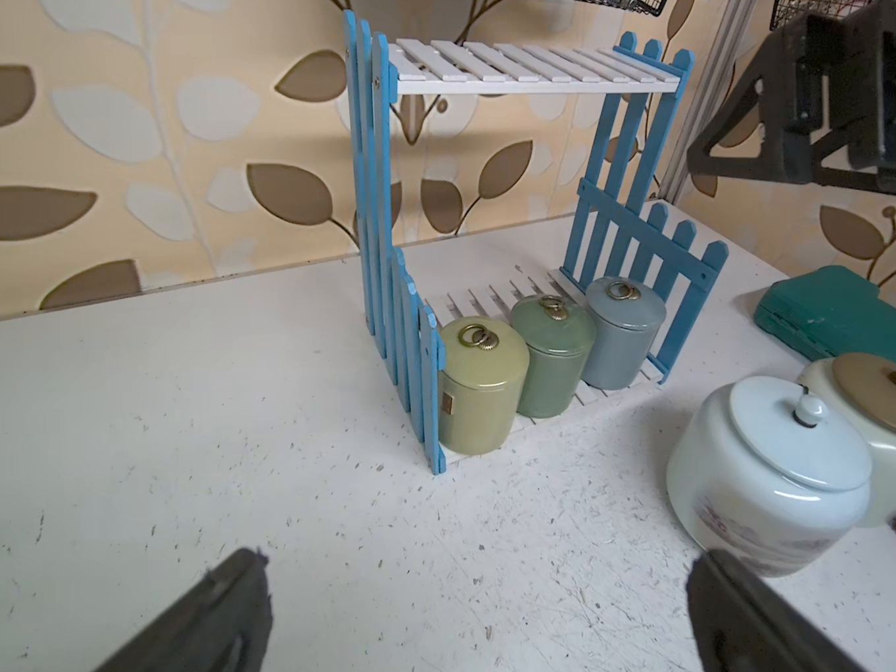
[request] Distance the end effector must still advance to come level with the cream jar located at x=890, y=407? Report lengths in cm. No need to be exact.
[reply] Around 24 centimeters.
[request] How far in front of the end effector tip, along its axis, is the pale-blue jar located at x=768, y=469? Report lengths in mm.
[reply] Around 168 millimeters.
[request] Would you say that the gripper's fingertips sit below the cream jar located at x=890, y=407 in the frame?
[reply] Yes.
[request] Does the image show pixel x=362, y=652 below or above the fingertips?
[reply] Below.
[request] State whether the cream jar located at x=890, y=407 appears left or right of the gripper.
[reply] Right.
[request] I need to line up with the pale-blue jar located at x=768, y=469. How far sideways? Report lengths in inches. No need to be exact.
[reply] Right: 8 inches.
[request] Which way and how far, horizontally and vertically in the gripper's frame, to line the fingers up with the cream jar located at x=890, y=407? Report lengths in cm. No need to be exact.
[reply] Right: 34 centimeters, down: 14 centimeters.
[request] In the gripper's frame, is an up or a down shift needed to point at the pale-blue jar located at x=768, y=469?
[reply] Down.
